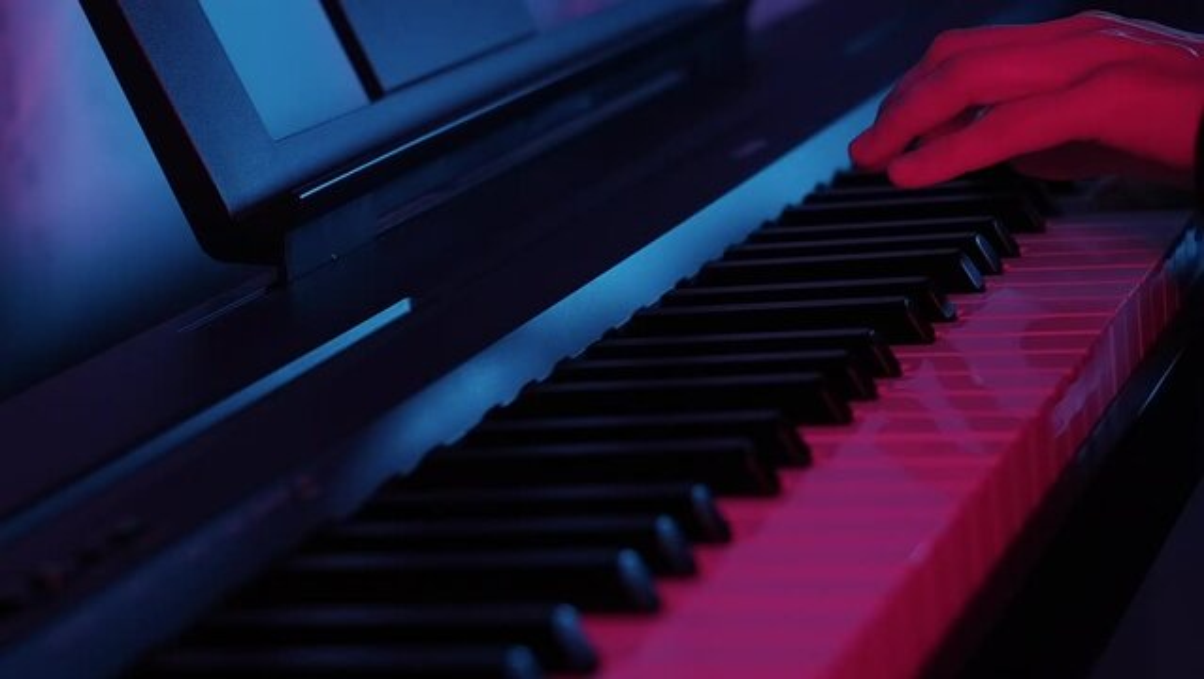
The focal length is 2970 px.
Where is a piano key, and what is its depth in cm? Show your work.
Location: (464, 579)
Opposite edges: (234, 602), (649, 579)
Size in pixels = √((649 - 234)² + (602 - 579)²) = 416 px
Actual size ≈ 8.0 cm
Depth = focal length · actual size / size in pixels = 2970 · 8.0 / 416 = 57.1 cm
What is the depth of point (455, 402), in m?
0.659
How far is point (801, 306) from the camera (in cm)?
73.2
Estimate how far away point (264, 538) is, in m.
0.587
